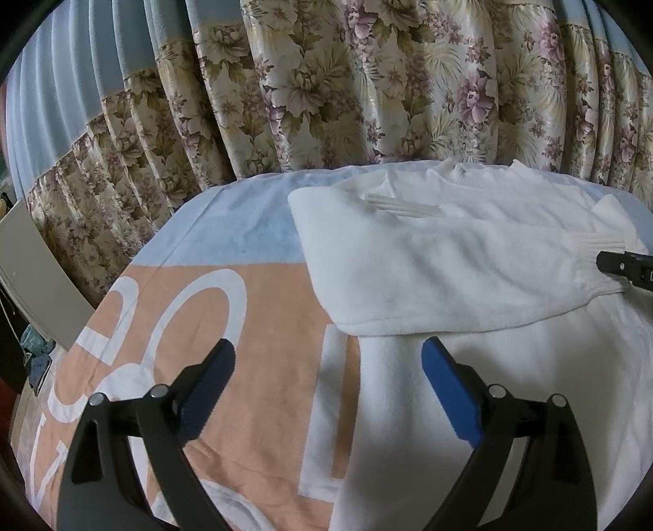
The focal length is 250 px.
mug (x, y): Can't see any mug.
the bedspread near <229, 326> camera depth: 18.3 centimeters.
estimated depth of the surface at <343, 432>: 11.3 centimeters.
